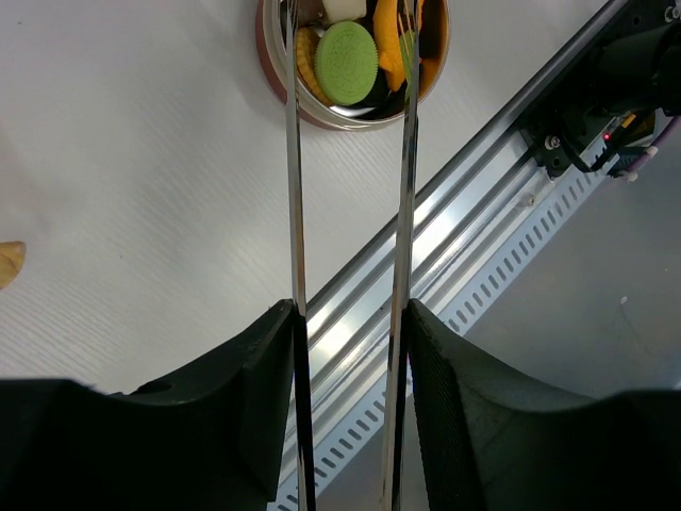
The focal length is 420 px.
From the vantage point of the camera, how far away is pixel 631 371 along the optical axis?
509mm

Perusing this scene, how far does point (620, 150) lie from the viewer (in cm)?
41.2

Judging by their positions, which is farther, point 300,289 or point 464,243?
point 464,243

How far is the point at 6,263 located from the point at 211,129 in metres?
0.135

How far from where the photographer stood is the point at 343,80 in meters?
0.243

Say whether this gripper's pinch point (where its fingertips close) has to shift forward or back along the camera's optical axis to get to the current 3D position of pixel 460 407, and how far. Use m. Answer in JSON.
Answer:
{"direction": "back", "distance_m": 0.077}

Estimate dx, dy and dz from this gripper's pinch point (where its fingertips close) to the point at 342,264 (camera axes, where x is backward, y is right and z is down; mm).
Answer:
(-177, -4, -13)

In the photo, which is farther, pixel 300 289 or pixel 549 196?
pixel 549 196

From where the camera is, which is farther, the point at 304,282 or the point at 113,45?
the point at 304,282

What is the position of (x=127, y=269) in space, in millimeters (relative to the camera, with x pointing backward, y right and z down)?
(-268, -142, 9)

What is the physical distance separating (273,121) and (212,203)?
7.0 centimetres

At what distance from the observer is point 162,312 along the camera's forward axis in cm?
28.3

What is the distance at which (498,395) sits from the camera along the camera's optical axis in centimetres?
6.6

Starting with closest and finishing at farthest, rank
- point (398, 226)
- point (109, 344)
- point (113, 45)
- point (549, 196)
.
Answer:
point (113, 45) < point (109, 344) < point (398, 226) < point (549, 196)

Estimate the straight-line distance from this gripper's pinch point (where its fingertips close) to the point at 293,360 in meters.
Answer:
0.026

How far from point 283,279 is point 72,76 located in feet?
0.588

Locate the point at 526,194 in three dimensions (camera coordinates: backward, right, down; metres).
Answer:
(-0.380, 0.165, -0.057)

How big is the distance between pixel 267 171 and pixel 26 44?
147mm

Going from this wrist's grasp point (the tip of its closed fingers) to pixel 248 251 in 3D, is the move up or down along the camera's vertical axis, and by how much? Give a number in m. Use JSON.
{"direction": "up", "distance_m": 0.022}

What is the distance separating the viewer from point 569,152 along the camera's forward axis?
0.358 metres

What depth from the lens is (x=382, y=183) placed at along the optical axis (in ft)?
1.062

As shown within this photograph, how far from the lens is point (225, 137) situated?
272 mm

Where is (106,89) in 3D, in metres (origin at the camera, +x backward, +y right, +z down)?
(-0.242, -0.140, -0.098)

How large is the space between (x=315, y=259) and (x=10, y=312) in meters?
0.195

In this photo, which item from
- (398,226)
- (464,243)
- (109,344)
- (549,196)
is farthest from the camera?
(549,196)

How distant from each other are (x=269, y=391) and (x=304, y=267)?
0.213m

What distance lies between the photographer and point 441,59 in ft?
0.875
